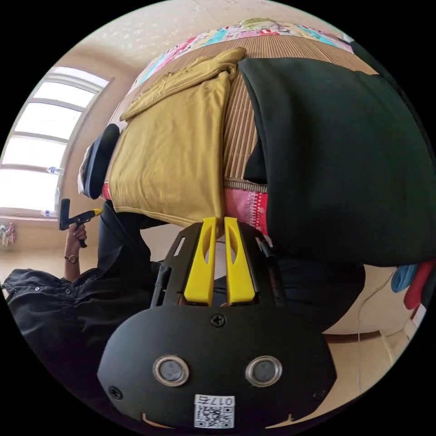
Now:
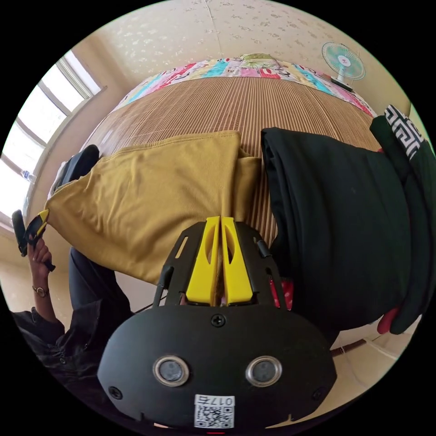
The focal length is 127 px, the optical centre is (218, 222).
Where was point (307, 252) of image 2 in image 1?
[268, 144]
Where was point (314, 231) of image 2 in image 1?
[274, 123]
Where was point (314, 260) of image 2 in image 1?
[276, 150]
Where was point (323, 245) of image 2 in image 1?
[285, 133]
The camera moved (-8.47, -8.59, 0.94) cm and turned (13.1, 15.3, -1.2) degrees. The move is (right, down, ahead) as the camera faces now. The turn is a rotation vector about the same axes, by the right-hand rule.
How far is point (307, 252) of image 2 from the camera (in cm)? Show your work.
In image 1: (268, 144)
Lens distortion: too large to triangulate
Estimated depth ~ 12.6 cm
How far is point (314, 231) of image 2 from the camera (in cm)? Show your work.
In image 1: (274, 123)
Lens distortion: too large to triangulate
Estimated depth ~ 12.5 cm
